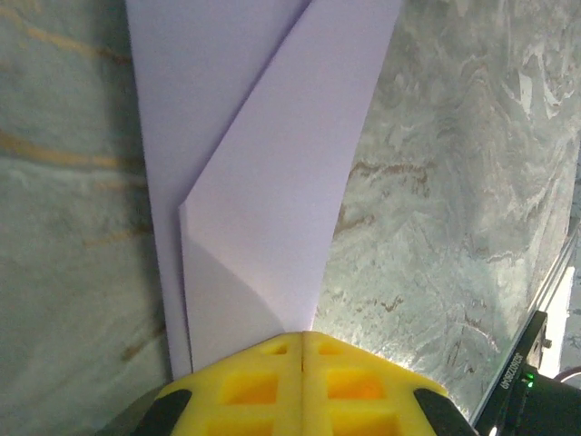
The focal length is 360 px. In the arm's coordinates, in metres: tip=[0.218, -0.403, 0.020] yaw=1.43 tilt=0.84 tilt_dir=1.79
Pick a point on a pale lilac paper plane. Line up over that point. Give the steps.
Pale lilac paper plane: pixel (259, 213)
Going straight down, the gripper lands at: (289, 347)
Gap right in the image ≈ -0.009 m
Gap up in the image ≈ 0.038 m
Image right, in the arm's axes = (cos(yaw), sin(yaw)) = (cos(1.43), sin(1.43)) = (0.140, 0.990)
Image up, in the arm's axes = (-sin(yaw), cos(yaw)) = (-0.990, 0.140)
Move = gap right × image right + gap up × image up = -0.009 × (0.140, 0.990) + 0.038 × (-0.990, 0.140) = (-0.039, -0.004) m
Target = tip + move = (0.218, -0.403) + (-0.039, -0.004) = (0.179, -0.407) m
Distance to move = √((-0.039)² + (-0.004)²) = 0.039 m
Lined up before moving (within 0.02 m)? 0.039 ≥ 0.02, so no
